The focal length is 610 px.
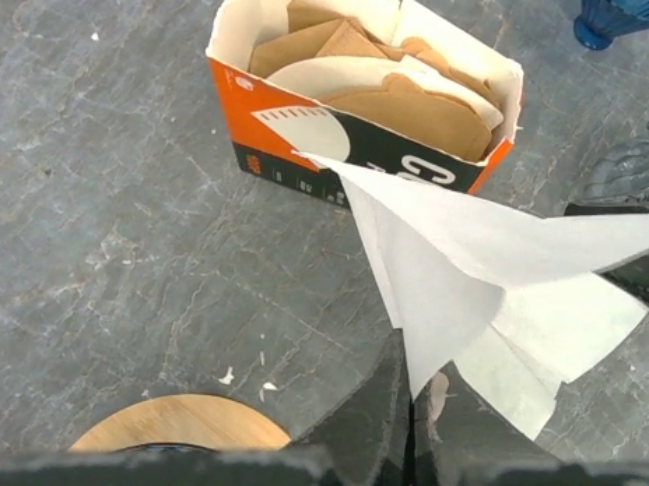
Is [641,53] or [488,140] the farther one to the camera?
[641,53]

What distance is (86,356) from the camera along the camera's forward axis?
370 millimetres

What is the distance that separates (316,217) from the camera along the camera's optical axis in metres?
0.392

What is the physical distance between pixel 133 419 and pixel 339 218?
0.581 feet

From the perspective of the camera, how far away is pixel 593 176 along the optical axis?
0.380 m

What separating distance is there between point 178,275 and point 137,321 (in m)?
0.035

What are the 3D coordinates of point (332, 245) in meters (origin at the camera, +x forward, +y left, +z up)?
(0.388, -0.006, -0.002)

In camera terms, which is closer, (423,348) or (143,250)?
(423,348)

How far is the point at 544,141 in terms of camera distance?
408 mm

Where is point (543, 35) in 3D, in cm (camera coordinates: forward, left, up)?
(42.7, -16.0, 15.2)

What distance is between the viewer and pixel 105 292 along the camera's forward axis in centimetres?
37.9

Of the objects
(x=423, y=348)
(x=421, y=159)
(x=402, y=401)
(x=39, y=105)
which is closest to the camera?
(x=402, y=401)

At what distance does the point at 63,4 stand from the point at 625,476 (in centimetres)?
46.0

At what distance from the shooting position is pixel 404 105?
30.4cm

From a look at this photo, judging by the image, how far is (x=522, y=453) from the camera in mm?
72

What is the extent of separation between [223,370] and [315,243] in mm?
95

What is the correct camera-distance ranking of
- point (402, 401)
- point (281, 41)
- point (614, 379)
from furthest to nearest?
1. point (614, 379)
2. point (281, 41)
3. point (402, 401)

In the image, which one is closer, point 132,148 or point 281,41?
point 281,41

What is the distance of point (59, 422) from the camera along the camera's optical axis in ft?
1.185

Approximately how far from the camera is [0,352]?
1.213 feet

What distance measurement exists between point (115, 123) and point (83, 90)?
1.16 inches

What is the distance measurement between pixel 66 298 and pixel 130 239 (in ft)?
0.160

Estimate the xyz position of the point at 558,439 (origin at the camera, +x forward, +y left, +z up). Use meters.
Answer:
(0.361, -0.148, -0.125)
